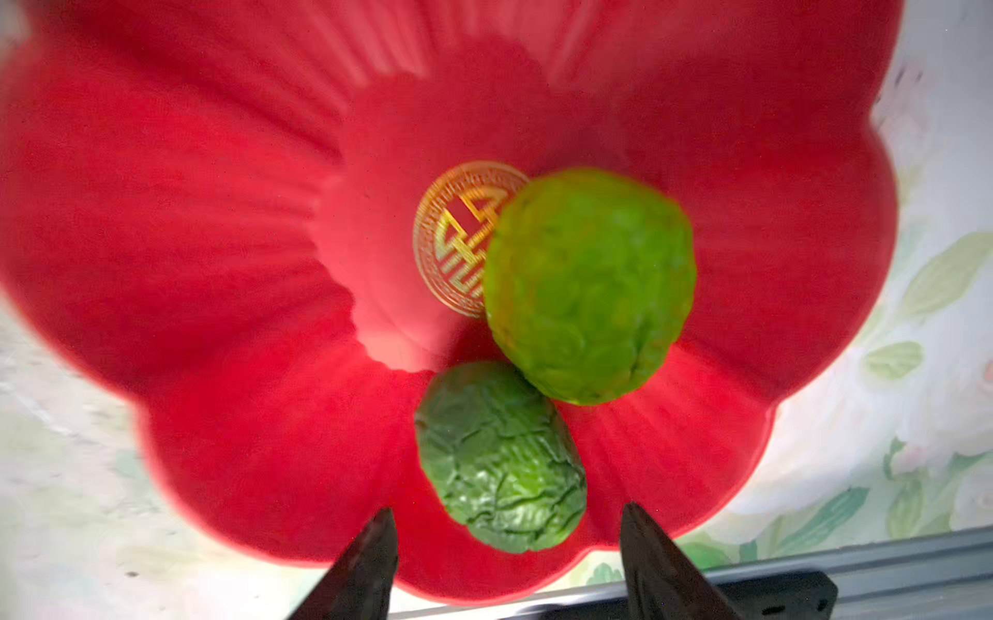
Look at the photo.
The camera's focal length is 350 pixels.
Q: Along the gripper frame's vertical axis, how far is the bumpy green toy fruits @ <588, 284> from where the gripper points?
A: up: 5.3 cm
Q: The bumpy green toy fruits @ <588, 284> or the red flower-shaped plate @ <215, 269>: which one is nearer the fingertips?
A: the bumpy green toy fruits
